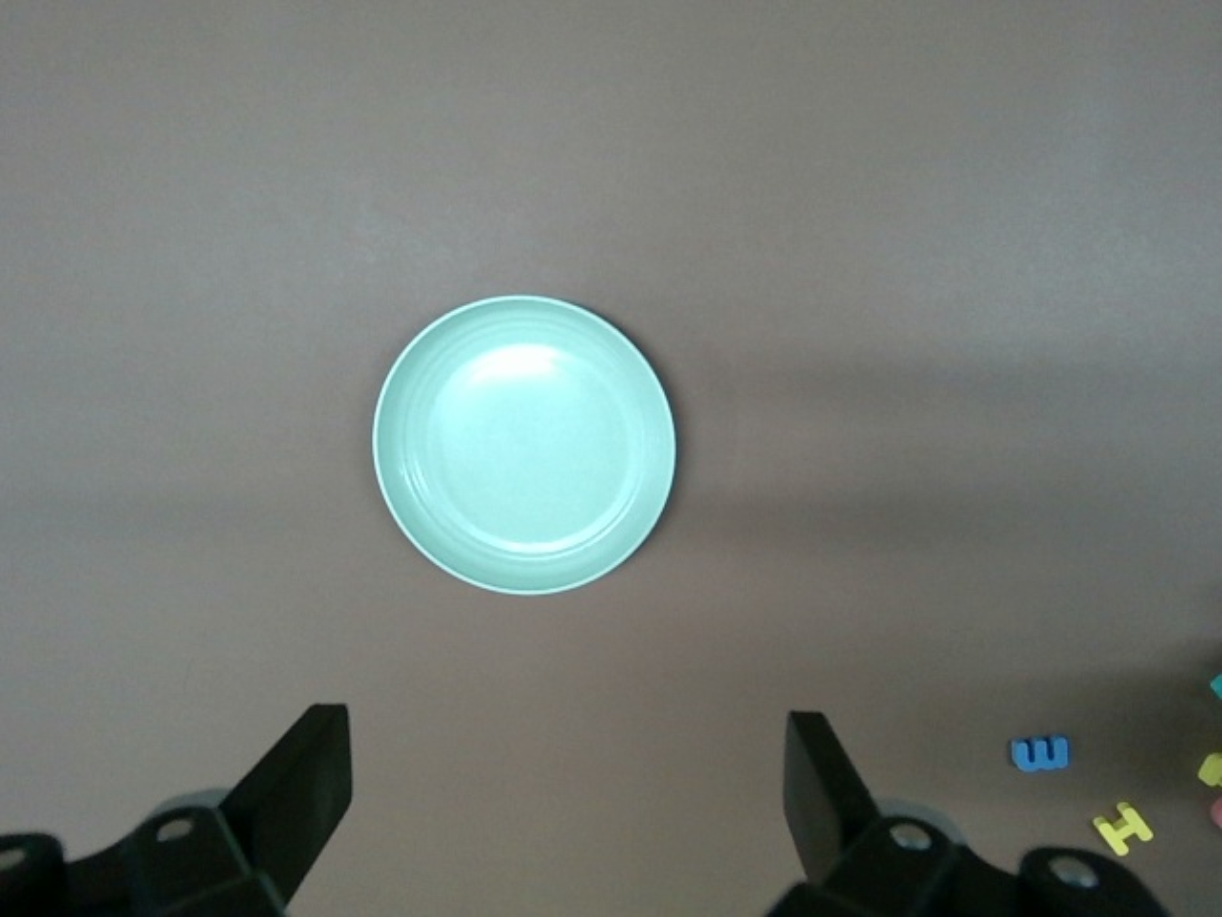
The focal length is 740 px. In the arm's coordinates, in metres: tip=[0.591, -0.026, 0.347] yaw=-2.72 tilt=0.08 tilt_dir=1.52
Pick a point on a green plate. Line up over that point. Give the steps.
Green plate: pixel (522, 442)
Where the gripper would land: (621, 475)
Error right in the picture ≈ -0.067 m
Error up in the picture ≈ 0.024 m
Picture right, in the arm's axes = (cos(yaw), sin(yaw)) = (cos(-2.72), sin(-2.72)) = (-0.912, -0.409)
Picture up, in the arm's axes = (-sin(yaw), cos(yaw)) = (0.409, -0.912)
Move = error right × picture right + error up × picture up = -0.067 × (-0.912, -0.409) + 0.024 × (0.409, -0.912) = (0.071, 0.006) m
Target = tip + move = (0.591, -0.026) + (0.071, 0.006) = (0.662, -0.020) m
Length of the move = √(0.071² + 0.006²) = 0.071 m
Lined up to begin with (within 0.02 m)? 0.071 ≥ 0.02, so no
